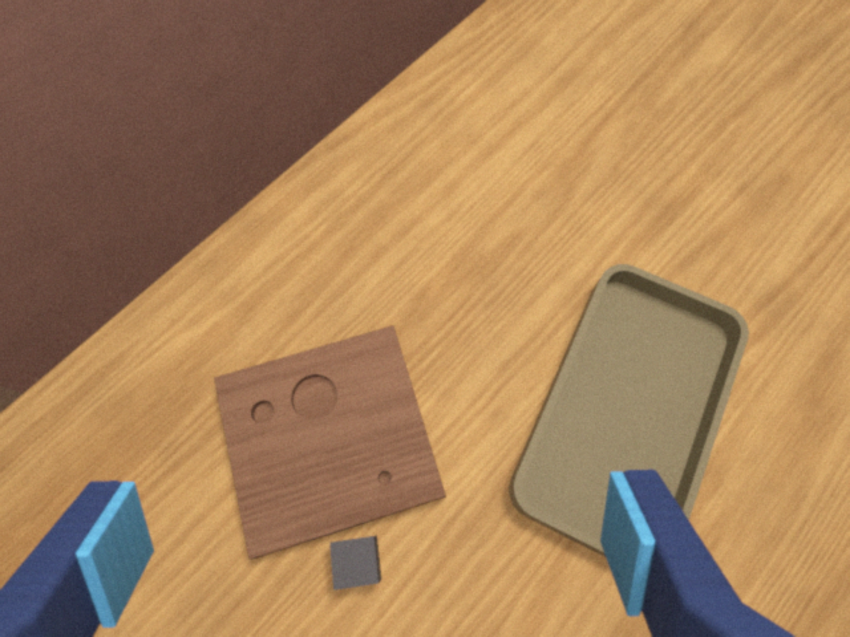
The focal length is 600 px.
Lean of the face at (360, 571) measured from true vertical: 90°
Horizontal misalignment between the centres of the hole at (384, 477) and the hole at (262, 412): 10 cm
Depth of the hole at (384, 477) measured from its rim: 1 cm
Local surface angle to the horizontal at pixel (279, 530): 0°
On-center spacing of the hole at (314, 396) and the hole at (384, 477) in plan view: 7 cm
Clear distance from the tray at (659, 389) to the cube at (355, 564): 9 cm
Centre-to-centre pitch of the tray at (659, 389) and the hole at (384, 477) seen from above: 18 cm
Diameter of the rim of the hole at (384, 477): 1 cm
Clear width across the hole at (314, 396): 3 cm
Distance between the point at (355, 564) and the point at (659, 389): 24 cm
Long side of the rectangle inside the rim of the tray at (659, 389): 18 cm
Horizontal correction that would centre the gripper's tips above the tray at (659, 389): 17 cm
